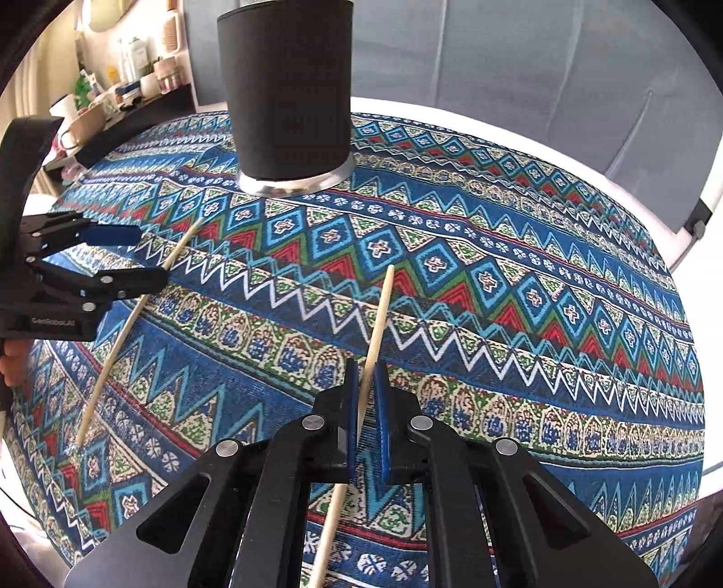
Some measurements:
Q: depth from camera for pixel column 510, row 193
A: I'd estimate 25.6 cm.
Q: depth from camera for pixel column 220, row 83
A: I'd estimate 46.8 cm.
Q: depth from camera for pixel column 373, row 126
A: I'd estimate 33.4 cm.
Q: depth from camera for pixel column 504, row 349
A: I'd estimate 15.4 cm.
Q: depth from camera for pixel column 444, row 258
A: I'd estimate 19.5 cm.
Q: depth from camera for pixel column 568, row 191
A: I'd estimate 26.7 cm.
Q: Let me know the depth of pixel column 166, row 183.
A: It's 26.1 cm away.
